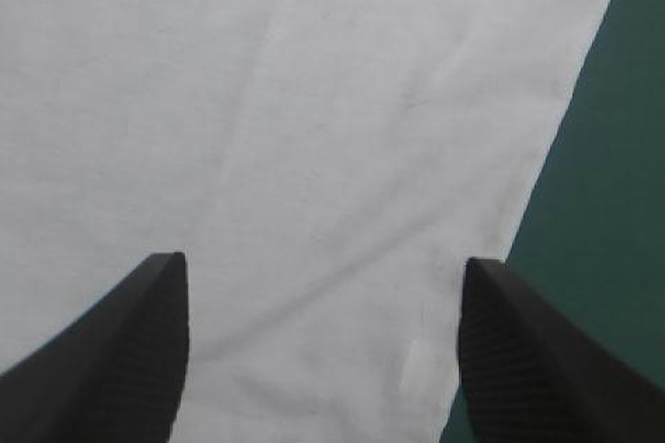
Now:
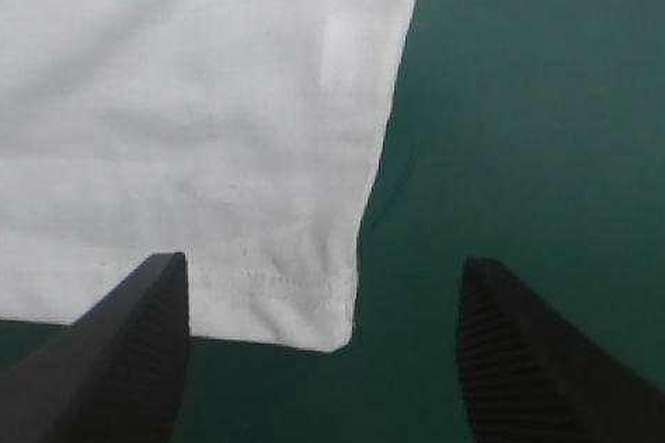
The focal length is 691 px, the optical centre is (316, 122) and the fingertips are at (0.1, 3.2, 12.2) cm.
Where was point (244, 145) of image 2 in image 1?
[335, 424]
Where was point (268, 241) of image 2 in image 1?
out of view
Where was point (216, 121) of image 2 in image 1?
[318, 401]
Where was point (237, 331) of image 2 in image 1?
out of view
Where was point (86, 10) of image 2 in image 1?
[247, 304]
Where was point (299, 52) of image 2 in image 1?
[387, 362]
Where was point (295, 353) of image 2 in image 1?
out of view
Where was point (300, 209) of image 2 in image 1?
out of view
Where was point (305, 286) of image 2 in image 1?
out of view
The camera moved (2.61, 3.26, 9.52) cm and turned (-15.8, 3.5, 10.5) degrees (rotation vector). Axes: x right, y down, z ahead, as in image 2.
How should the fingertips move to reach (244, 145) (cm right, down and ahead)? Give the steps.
Same point in image 1: (335, 424)
Lens distortion: small
With the camera's turn undone = (335, 424) rotated by (15.8, -3.5, -10.5) degrees = (327, 213)
Parallax in x = 327 − 244 = 83 px
Pixels from centre = 327 − 316 = 11 px
Depth = (focal length × move right − pixels from centre × move ahead) / parallax = (691 × 2.61 − 11 × 9.52) / 83 = (1803.51 − 104.72) / 83 = 1698.79 / 83 = 20.5 cm
Right of the camera = (x − centre x) × depth / focal length = (244 − 316) × 20.5 / 691 = -2.1 cm
Down from the camera = (y − centre y) × depth / focal length = (145 − 122) × 20.5 / 691 = 0.7 cm
Offset = (right, down, depth) − fingertips = (-2.1, 0.7, 20.5) − (0.1, 3.2, 12.2) = (-2.2, -2.5, 8.3) cm
Between the fingers? no
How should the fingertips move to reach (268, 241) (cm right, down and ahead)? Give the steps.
Same point in image 1: out of view, so can't triangulate
Depth by eye ≈ 21.4 cm
Right of the camera = (x − centre x) × depth / focal length = (268 − 316) × 21.4 / 691 = -1.5 cm
Down from the camera = (y − centre y) × depth / focal length = (241 − 122) × 21.4 / 691 = 3.7 cm
Offset = (right, down, depth) − fingertips = (-1.5, 3.7, 21.4) − (0.1, 3.2, 12.2) = (-1.6, 0.5, 9.2) cm
Between the fingers? no
